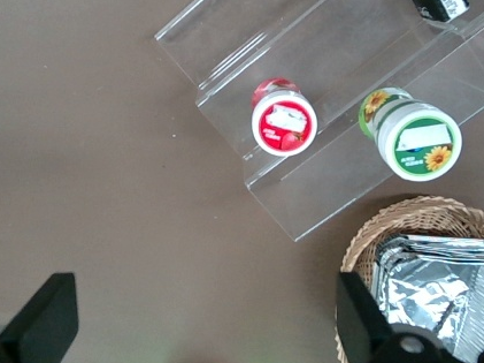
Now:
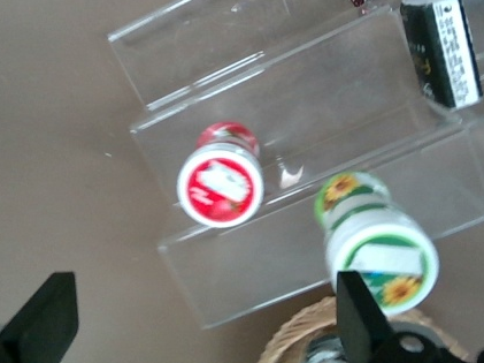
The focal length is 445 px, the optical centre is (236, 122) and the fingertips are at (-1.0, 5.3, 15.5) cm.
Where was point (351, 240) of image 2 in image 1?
[393, 130]
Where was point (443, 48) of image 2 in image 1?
out of view
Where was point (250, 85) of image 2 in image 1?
[282, 46]
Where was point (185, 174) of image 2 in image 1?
[256, 121]
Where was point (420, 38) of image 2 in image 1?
out of view
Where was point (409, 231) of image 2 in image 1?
[434, 112]
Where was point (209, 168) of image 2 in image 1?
[273, 111]
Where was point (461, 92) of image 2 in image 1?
[451, 7]
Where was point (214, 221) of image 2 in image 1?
[286, 152]
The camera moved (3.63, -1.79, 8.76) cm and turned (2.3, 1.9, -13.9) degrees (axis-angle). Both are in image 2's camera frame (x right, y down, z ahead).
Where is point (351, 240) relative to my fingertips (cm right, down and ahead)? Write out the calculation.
In image 1: (393, 130)
Lens distortion: small
With the camera's turn undone = (393, 130) rotated by (-2.3, -1.9, 13.9) degrees = (369, 183)
Disparity in y = 183 - 240 = -57 px
Pixels from centre = 183 - 122 = 61 px
Depth = (focal length * move down - pixels from centre * move ahead) / disparity = (445 * (-1.79) - 61 * 8.76) / (-57) = (-796.55 - 534.36) / (-57) = -1330.91 / (-57) = 23.3 cm
Right of the camera = (x - centre x) * depth / focal length = (351 - 236) * 23.3 / 445 = 6.0 cm
Down from the camera = (y - centre y) * depth / focal length = (240 - 122) * 23.3 / 445 = 6.2 cm
Offset = (right, down, depth) - fingertips = (6.0, 6.2, 23.3) - (-1.0, 5.3, 15.5) = (7.0, 0.9, 7.8) cm
Would the fingertips close on that exact spot? no
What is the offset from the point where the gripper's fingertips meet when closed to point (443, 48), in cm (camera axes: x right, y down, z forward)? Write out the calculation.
In image 1: out of view, so can't triangulate
Depth by eye: about 29.0 cm
Right of the camera = (x - centre x) * depth / focal length = (443 - 236) * 29.0 / 445 = 13.5 cm
Down from the camera = (y - centre y) * depth / focal length = (48 - 122) * 29.0 / 445 = -4.8 cm
Offset = (right, down, depth) - fingertips = (13.5, -4.8, 29.0) - (-1.0, 5.3, 15.5) = (14.5, -10.1, 13.5) cm
Would the fingertips close on that exact spot? no
